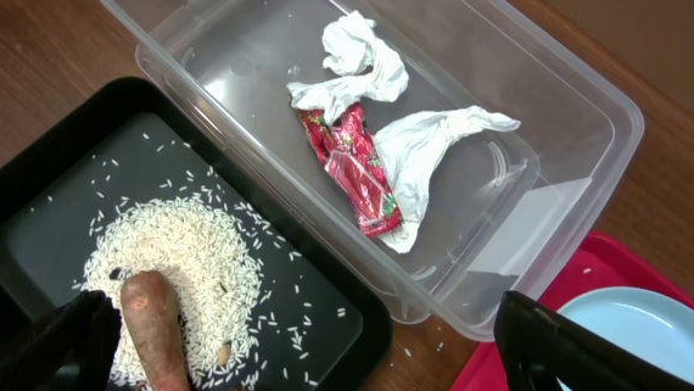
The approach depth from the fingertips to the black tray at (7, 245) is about 16.5 cm.
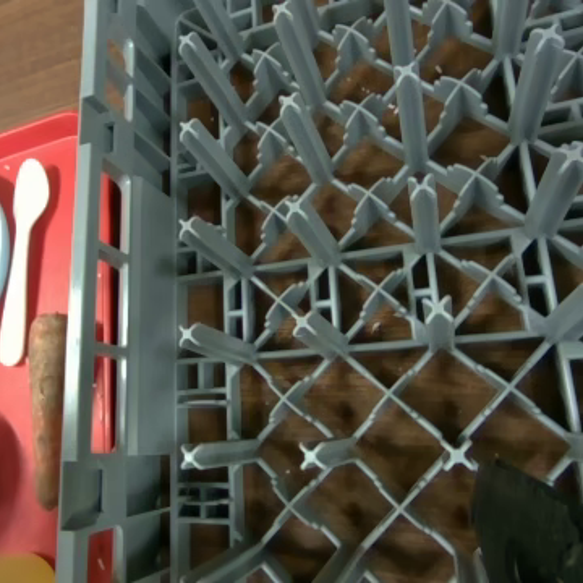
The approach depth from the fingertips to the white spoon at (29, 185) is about 33.3 cm.
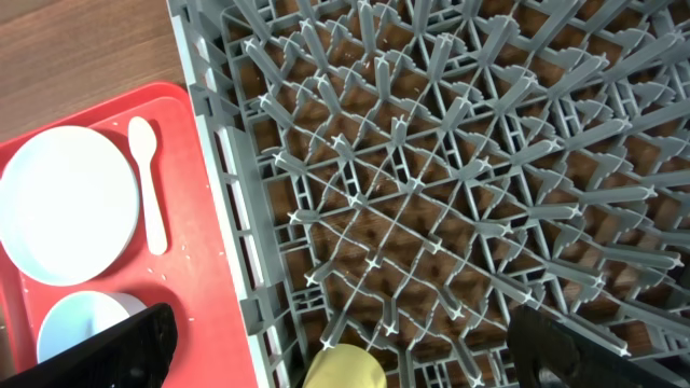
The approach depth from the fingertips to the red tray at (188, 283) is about 24.0 cm.
